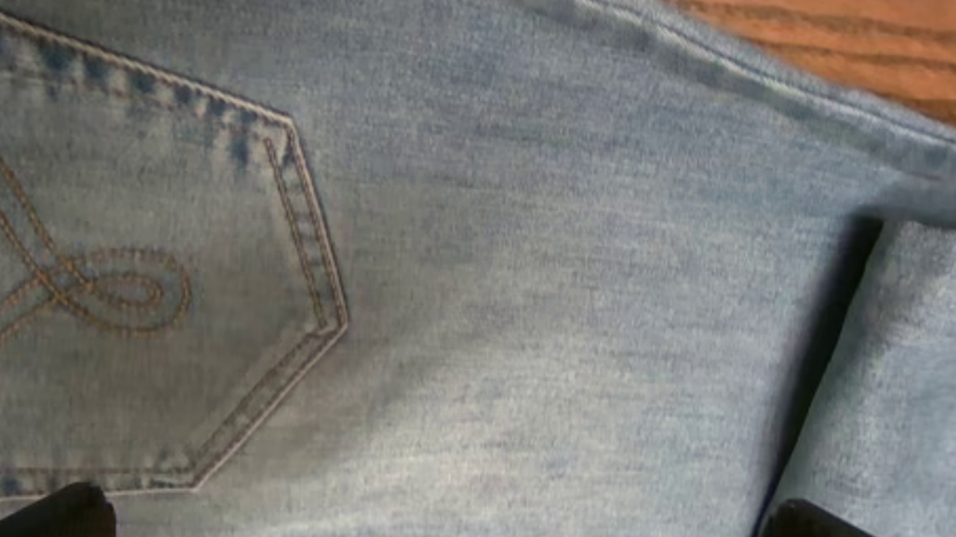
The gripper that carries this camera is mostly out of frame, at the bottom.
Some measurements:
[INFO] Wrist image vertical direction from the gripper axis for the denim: Up.
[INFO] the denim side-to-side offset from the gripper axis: Left: 2.7 inches.
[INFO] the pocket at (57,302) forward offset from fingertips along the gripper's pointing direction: 3.7 inches.
